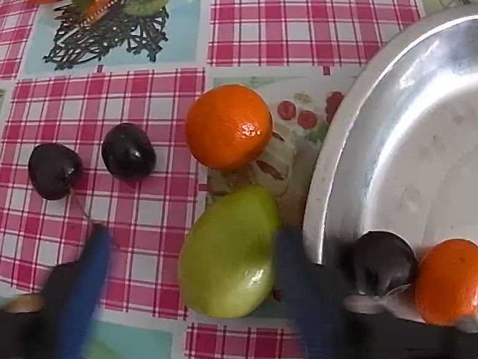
<question>If y coordinates were measured upward from the bottom edge of the photo, which of the tangerine at (228, 124) or the green fruit at (225, 257) would have the larger y?
(A) the green fruit (B) the tangerine</question>
<answer>(B) the tangerine</answer>
<question>To push the steel plate at (466, 127) off the nearer of the photo's left and right edges, which side of it do I poke, right or left?
(A) left (B) right</question>
<answer>(A) left</answer>
